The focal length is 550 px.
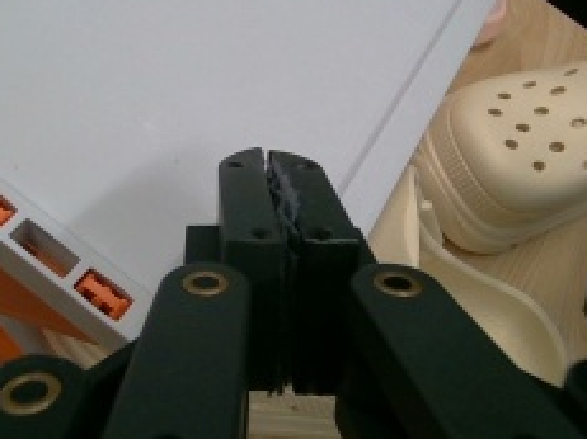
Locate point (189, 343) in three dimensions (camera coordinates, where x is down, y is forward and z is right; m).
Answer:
(0.014, 0.061, -0.012)

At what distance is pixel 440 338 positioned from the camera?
0.218 feet

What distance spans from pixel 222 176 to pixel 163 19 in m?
0.06

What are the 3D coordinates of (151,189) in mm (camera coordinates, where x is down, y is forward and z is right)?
(-6, 110, -29)

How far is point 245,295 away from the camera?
2.75 inches

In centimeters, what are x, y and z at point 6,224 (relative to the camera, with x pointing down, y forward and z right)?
(0.1, 9.1, -5.1)

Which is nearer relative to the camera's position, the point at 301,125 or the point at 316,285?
the point at 316,285

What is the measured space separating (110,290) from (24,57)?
0.186 feet

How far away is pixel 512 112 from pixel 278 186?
28.1cm

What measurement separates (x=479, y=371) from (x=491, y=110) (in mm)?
304

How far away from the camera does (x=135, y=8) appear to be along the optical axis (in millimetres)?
128

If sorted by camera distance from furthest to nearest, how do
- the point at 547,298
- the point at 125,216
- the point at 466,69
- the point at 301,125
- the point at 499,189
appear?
the point at 466,69 > the point at 547,298 > the point at 499,189 > the point at 301,125 > the point at 125,216

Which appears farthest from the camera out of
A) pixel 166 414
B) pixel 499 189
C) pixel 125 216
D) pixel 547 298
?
pixel 547 298

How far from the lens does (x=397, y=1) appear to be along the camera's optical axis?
0.17 meters

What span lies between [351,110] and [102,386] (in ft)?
0.32

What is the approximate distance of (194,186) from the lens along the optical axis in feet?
0.37

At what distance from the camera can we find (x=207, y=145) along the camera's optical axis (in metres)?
0.12

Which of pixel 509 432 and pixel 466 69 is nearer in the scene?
pixel 509 432

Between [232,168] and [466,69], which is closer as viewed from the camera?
[232,168]

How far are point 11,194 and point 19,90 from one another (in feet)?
0.09

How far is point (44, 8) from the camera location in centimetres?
11.8

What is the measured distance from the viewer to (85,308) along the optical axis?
9.2 cm

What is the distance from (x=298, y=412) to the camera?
0.906ft
